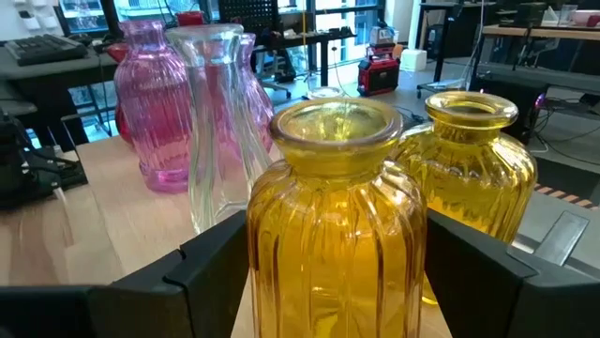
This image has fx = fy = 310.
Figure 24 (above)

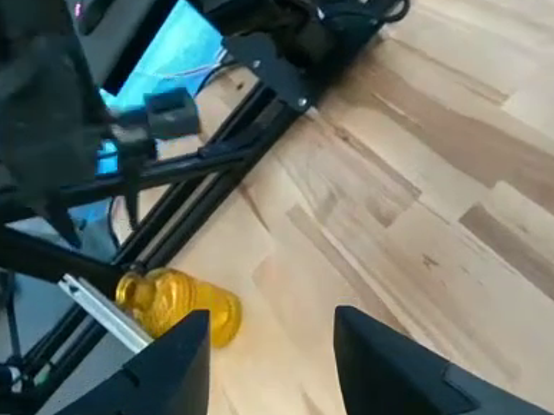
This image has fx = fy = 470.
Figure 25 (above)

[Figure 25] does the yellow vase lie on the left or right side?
left

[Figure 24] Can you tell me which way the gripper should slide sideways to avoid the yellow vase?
left

